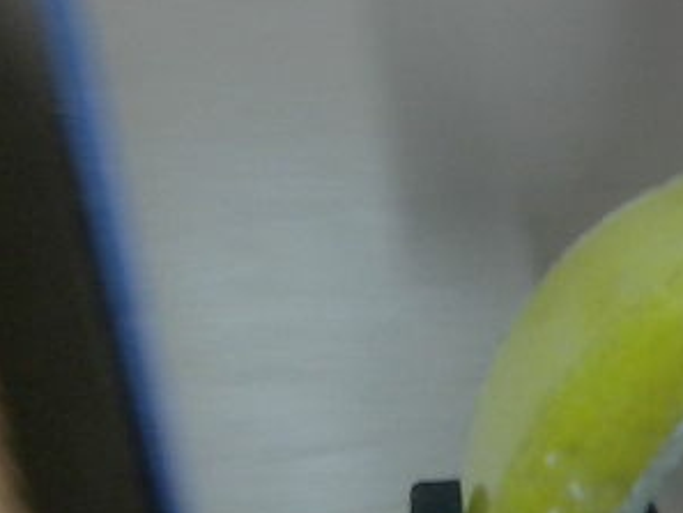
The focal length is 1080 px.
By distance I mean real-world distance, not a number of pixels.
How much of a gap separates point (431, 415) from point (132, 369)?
7.9 centimetres

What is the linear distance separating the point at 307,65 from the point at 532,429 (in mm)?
166

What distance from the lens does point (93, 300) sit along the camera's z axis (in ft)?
0.936

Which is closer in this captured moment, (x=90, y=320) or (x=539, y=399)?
(x=539, y=399)

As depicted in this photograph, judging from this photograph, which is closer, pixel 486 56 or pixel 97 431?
pixel 486 56

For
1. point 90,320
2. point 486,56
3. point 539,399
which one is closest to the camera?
point 539,399

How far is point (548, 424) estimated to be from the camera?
0.121 metres

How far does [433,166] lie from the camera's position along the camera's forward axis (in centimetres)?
27.1

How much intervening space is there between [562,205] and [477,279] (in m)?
0.029

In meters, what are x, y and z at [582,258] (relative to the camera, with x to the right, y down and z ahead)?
(0.037, 0.000, 0.161)

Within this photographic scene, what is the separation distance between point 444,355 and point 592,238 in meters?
0.112

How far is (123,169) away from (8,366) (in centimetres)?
6.0

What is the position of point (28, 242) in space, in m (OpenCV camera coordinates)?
(-0.079, -0.003, 0.285)

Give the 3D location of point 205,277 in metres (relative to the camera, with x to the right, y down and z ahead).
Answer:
(-0.034, 0.005, 0.281)

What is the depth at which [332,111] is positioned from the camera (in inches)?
10.71

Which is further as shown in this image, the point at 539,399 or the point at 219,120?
the point at 219,120

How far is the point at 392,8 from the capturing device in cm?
26.7

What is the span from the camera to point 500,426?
0.139m

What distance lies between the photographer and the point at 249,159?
27.6cm

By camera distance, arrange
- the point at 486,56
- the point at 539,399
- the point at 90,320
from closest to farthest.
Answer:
the point at 539,399, the point at 486,56, the point at 90,320

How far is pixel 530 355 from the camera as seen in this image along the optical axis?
0.144 m

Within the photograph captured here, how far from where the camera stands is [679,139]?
26.3 cm
